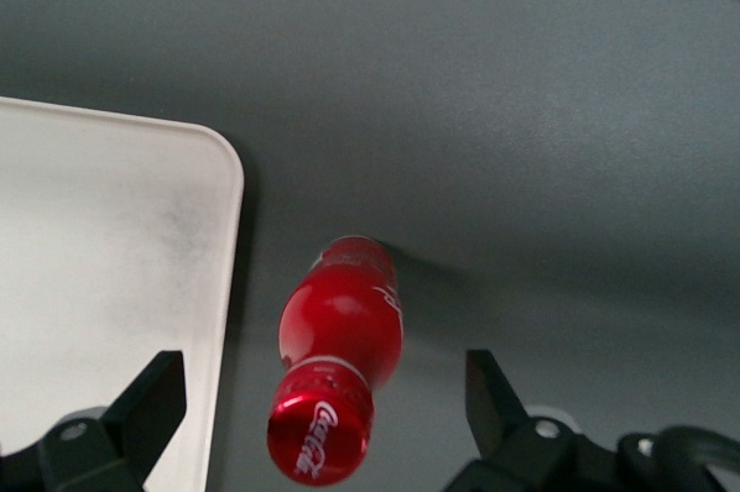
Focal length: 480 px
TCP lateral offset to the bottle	0.6 centimetres to the right
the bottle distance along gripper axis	0.7 centimetres
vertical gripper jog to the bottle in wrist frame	0.6 centimetres up
